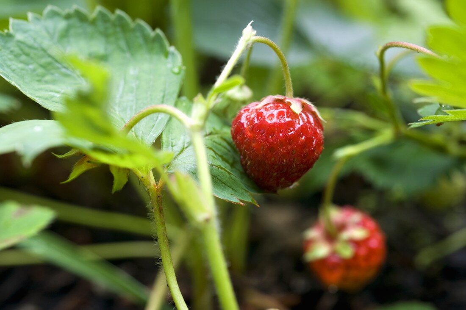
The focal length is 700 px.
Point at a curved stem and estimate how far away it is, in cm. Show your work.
Pixel: (384, 77)
Edge pixels: (395, 130), (401, 42)
Size in pixels = sqrt((401 - 395)^2 + (130 - 42)^2) = 88 px
Actual size ≈ 1.9 cm
Distance = focal length * actual size / size in pixels = 700 * 1.9 / 88 = 15.1 cm
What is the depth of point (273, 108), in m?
0.125
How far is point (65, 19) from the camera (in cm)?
14.6
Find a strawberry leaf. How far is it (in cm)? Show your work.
Pixel: (217, 157)
Edge pixels: (170, 120), (256, 203)
Size in pixels = sqrt((256 - 170)^2 + (203 - 120)^2) = 120 px
Actual size ≈ 2.2 cm
Distance = focal length * actual size / size in pixels = 700 * 2.2 / 120 = 12.8 cm
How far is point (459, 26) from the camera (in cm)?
11.2
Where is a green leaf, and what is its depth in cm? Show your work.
Pixel: (84, 265)
Edge pixels: (29, 238), (147, 295)
Size in pixels = sqrt((147 - 29)^2 + (295 - 238)^2) = 131 px
Actual size ≈ 3.5 cm
Distance = focal length * actual size / size in pixels = 700 * 3.5 / 131 = 18.7 cm
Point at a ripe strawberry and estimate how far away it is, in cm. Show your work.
Pixel: (278, 139)
Edge pixels: (261, 187), (293, 98)
Size in pixels = sqrt((293 - 261)^2 + (187 - 98)^2) = 95 px
Actual size ≈ 1.7 cm
Distance = focal length * actual size / size in pixels = 700 * 1.7 / 95 = 12.5 cm
